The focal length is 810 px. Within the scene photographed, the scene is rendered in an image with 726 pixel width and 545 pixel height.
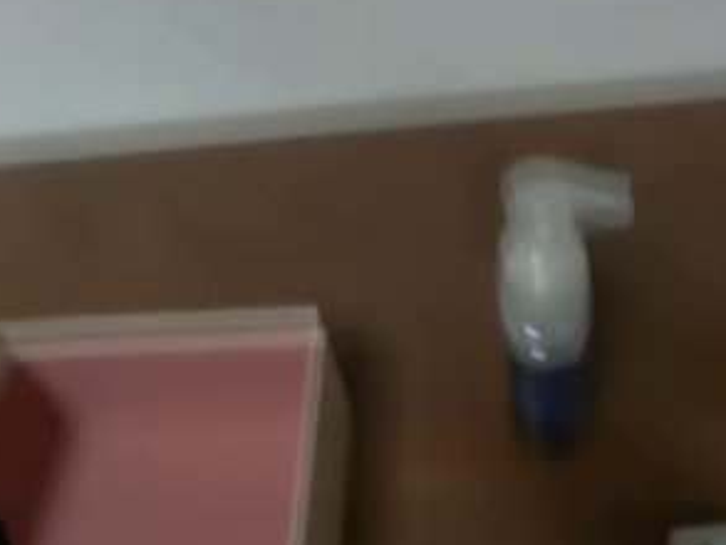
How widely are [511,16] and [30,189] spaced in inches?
16.40

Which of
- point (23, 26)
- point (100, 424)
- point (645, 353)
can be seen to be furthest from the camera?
point (23, 26)

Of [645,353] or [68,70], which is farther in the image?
[68,70]

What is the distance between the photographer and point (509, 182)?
1.958 ft

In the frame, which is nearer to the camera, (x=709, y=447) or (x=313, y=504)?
(x=313, y=504)

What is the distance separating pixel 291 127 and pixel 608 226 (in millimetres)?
278

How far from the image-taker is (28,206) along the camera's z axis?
2.196 feet

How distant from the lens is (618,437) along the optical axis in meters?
0.451

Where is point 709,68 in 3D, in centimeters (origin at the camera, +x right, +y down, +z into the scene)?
(27.1, -15.9, 62.0)

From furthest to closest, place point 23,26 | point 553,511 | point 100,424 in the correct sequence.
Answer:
point 23,26 > point 100,424 > point 553,511

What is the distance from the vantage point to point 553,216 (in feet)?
1.184

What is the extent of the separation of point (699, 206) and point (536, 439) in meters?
0.217

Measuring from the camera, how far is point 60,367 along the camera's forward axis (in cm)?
47.1

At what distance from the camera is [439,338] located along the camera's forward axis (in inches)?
20.31

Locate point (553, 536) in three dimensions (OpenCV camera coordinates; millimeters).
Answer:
(102, 140, 420)

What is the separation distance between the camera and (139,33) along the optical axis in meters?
0.643

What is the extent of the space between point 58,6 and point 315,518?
0.463 metres

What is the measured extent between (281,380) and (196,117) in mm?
322

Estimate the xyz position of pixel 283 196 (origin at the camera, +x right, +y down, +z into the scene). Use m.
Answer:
(-0.061, -0.058, 0.627)

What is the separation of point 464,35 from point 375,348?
261 millimetres

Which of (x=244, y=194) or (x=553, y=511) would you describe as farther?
(x=244, y=194)

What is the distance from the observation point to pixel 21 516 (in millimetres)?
462

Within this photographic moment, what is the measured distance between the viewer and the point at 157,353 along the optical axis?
0.453 m
